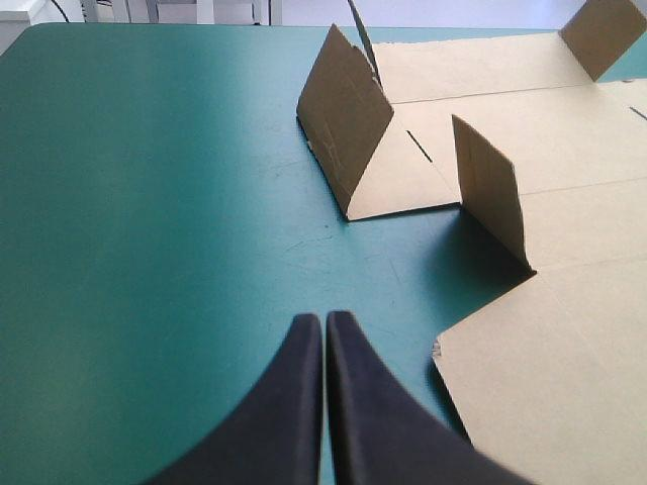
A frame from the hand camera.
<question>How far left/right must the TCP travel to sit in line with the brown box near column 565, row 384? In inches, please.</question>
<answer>right: 5.7 inches</answer>
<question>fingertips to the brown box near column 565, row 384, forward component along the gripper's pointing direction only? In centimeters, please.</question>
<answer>13.9 centimeters</answer>
